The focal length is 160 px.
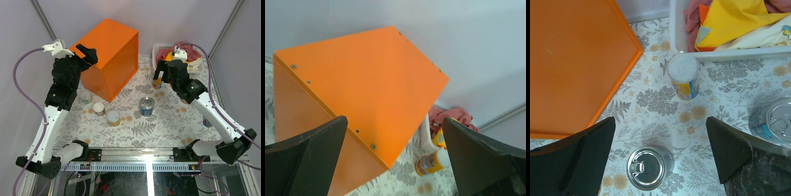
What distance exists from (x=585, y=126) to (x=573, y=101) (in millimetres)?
117

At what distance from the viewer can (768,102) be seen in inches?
15.95

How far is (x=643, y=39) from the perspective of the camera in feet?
1.792

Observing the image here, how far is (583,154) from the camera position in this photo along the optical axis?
8.9 centimetres

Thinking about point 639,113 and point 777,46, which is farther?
point 639,113

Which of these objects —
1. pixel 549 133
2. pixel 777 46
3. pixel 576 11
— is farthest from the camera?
pixel 549 133

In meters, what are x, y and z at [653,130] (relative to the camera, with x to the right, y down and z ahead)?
(-0.018, 0.092, 0.453)

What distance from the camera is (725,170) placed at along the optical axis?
4.18 inches

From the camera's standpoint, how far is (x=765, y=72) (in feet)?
1.401

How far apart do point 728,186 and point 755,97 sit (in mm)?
380

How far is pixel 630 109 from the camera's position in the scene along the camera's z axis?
19.15 inches

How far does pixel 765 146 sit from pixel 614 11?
39.2cm

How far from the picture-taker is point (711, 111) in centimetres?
43.1

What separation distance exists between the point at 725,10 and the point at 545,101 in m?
0.449

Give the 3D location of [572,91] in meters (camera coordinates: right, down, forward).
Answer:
(-0.205, -0.016, 0.375)

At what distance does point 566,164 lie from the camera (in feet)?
0.239

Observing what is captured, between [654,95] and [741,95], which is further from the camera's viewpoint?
[654,95]

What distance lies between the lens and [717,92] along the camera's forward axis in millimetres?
442

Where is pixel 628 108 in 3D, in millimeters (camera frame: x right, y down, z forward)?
(-97, 33, 489)

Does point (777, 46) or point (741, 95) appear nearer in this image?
point (777, 46)

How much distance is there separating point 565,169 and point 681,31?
435 mm

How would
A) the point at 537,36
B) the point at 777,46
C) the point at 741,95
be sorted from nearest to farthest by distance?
1. the point at 537,36
2. the point at 777,46
3. the point at 741,95

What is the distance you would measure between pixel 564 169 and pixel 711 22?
416 mm
